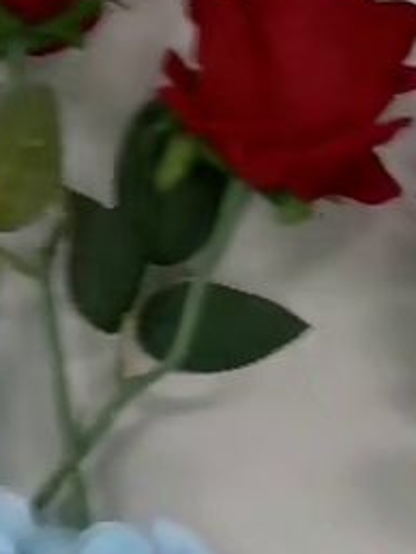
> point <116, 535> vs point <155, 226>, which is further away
Point <155, 226>.
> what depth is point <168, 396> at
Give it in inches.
About 11.7 inches.
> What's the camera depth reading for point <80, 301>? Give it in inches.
About 11.0 inches.
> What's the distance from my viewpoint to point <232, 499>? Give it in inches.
About 11.3 inches.
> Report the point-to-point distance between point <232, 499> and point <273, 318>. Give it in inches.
About 2.5 inches.
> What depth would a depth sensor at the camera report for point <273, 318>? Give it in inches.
About 11.4 inches.
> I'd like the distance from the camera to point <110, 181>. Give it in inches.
About 12.4 inches.
